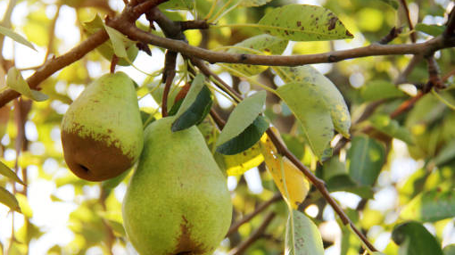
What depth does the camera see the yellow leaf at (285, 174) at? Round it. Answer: 70 cm
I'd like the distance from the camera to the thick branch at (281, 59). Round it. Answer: 58 cm
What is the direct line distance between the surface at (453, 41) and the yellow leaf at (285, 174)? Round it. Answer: 19 cm
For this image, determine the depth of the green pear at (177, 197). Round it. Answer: 60 cm
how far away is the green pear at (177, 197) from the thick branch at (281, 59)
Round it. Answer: 12 cm
